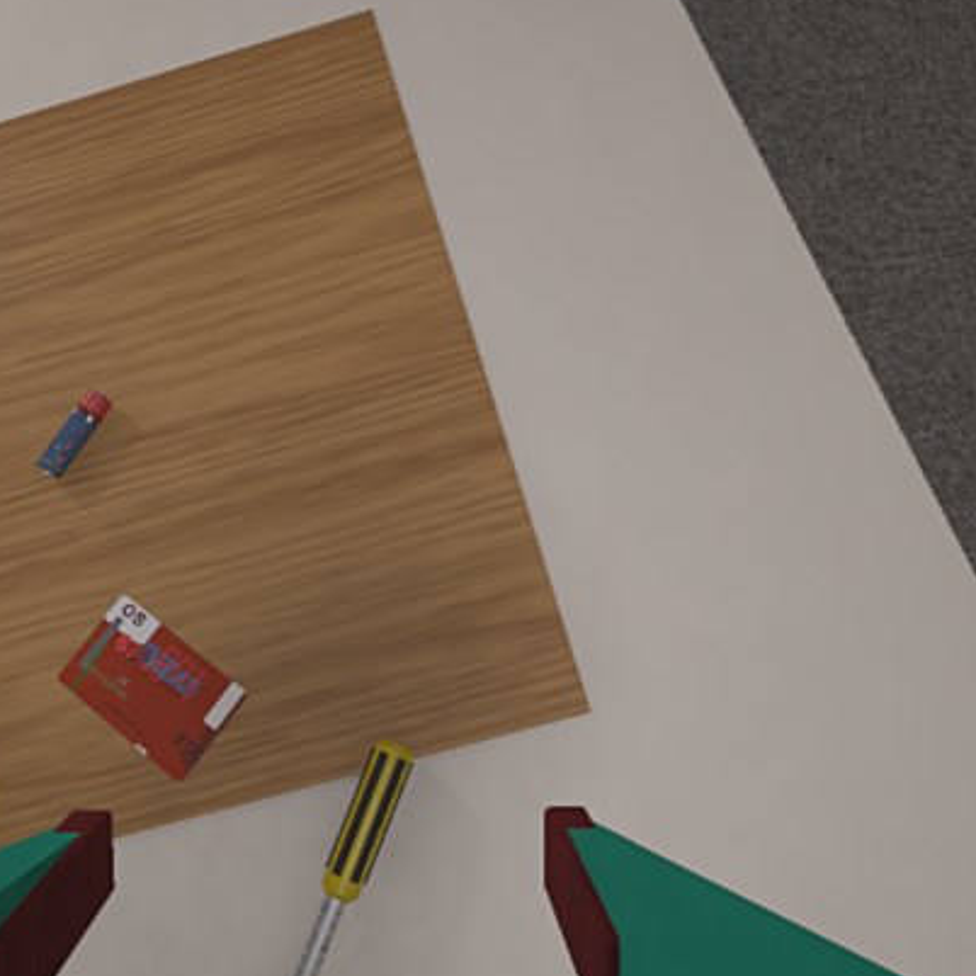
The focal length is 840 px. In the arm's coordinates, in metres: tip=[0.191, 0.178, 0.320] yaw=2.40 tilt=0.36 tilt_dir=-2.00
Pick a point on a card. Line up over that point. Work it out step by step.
Card: at (151, 688)
Going straight down, the gripper lands at: (440, 788)
Gap right in the picture: about -0.143 m
Gap up in the picture: about 0.049 m
Picture right, in the arm's axes = (cos(yaw), sin(yaw)) = (cos(2.40), sin(2.40)) = (-0.737, 0.675)
Picture up, in the arm's axes = (-sin(yaw), cos(yaw)) = (-0.675, -0.737)
Move = gap right * picture right + gap up * picture up = -0.143 * (-0.737, 0.675) + 0.049 * (-0.675, -0.737) = (0.072, -0.133) m
Target = tip + move = (0.191, 0.178) + (0.072, -0.133) = (0.263, 0.045) m
Distance to move = sqrt(0.072^2 + (-0.133)^2) = 0.151 m
Lined up before moving (within 0.02 m)? 0.151 >= 0.02, so no
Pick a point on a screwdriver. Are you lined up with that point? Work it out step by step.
Screwdriver: at (345, 877)
Going straight down, the gripper lands at: (440, 788)
Gap right in the picture: about -0.041 m
Gap up in the picture: about -0.036 m
Picture right, in the arm's axes = (cos(yaw), sin(yaw)) = (cos(2.40), sin(2.40)) = (-0.737, 0.675)
Picture up, in the arm's axes = (-sin(yaw), cos(yaw)) = (-0.675, -0.737)
Move = gap right * picture right + gap up * picture up = -0.041 * (-0.737, 0.675) + (-0.036) * (-0.675, -0.737) = (0.055, -0.001) m
Target = tip + move = (0.191, 0.178) + (0.055, -0.001) = (0.246, 0.177) m
Distance to move = sqrt(0.055^2 + (-0.001)^2) = 0.055 m
Lined up (within 0.02 m)? 0.055 >= 0.02, so no
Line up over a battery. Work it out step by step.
Battery: at (74, 433)
Going straight down, the gripper lands at: (440, 788)
Gap right in the picture: about -0.189 m
Gap up in the picture: about 0.183 m
Picture right, in the arm's axes = (cos(yaw), sin(yaw)) = (cos(2.40), sin(2.40)) = (-0.737, 0.675)
Picture up, in the arm's axes = (-sin(yaw), cos(yaw)) = (-0.675, -0.737)
Move = gap right * picture right + gap up * picture up = -0.189 * (-0.737, 0.675) + 0.183 * (-0.675, -0.737) = (0.016, -0.262) m
Target = tip + move = (0.191, 0.178) + (0.016, -0.262) = (0.207, -0.084) m
Distance to move = sqrt(0.016^2 + (-0.262)^2) = 0.262 m
Lined up before moving (within 0.02 m)? 0.262 >= 0.02, so no
